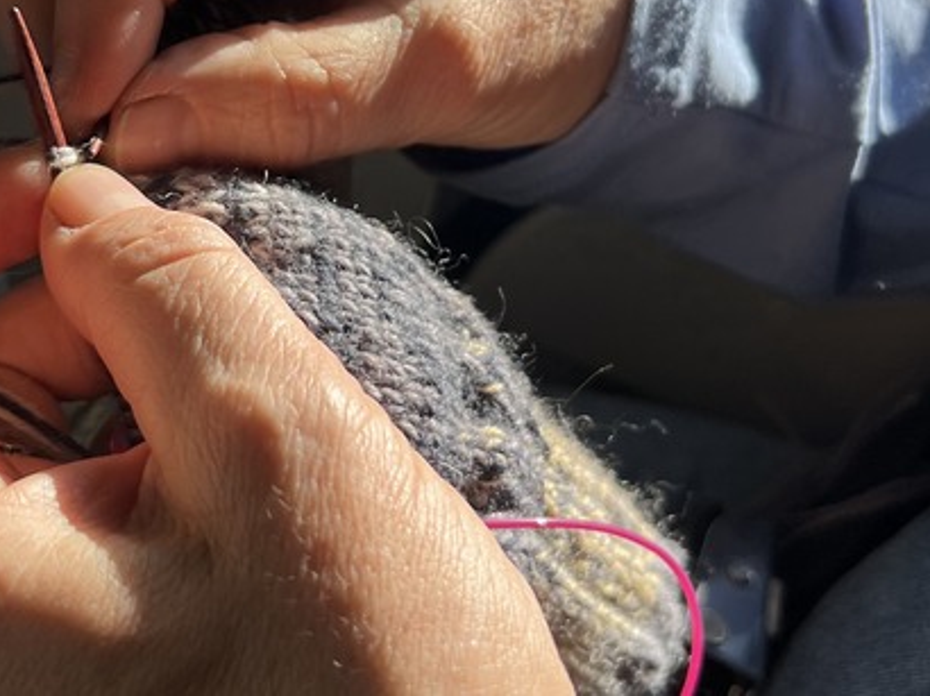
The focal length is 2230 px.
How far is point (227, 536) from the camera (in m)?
0.296
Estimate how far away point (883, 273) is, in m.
0.439
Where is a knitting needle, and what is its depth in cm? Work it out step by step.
Position in the image: (46, 100)
Endpoints: (10, 10), (71, 166)
Apparent span = sqrt((71 - 10)**2 + (166 - 10)**2) = 168 px
Actual span ~ 2.6 cm
Depth = focal length * actual span / apparent span = 2230 * 2.6 / 168 = 34.5 cm
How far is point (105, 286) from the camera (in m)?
0.318
